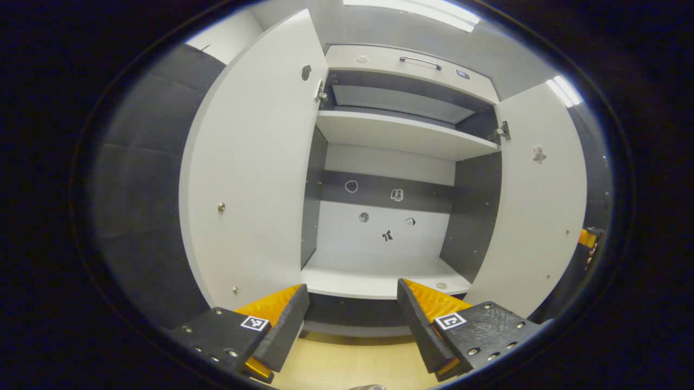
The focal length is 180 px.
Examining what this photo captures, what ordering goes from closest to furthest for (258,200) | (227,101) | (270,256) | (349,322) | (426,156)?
(227,101), (258,200), (270,256), (349,322), (426,156)

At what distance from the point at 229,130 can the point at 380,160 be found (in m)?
0.546

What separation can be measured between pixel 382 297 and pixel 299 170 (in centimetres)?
39.2

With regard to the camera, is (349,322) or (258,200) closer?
(258,200)

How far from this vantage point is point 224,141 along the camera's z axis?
0.362ft

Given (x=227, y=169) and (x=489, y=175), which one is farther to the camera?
(x=489, y=175)

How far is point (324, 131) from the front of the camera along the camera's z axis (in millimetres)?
466

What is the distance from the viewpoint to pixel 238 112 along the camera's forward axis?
0.115m

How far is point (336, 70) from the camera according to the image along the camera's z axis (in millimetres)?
340

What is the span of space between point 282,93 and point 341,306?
70.3 centimetres

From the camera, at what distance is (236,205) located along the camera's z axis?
144 millimetres

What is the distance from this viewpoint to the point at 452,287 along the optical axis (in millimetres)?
379

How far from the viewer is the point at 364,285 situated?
1.379 ft

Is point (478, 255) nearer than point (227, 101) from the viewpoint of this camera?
No

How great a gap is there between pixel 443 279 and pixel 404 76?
0.688m

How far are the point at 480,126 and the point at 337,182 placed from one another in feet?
1.839

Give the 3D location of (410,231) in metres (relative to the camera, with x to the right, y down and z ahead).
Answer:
(0.251, 0.143, 0.625)

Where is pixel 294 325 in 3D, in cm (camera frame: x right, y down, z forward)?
(-3.7, 10.3, 8.9)

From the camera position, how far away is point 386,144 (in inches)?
21.23

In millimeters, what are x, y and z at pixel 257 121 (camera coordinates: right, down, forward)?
(-93, -93, 148)

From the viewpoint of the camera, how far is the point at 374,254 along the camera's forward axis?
0.642 m

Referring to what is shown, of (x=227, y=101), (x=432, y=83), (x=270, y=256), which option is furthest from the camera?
(x=432, y=83)

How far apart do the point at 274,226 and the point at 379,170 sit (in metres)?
0.461
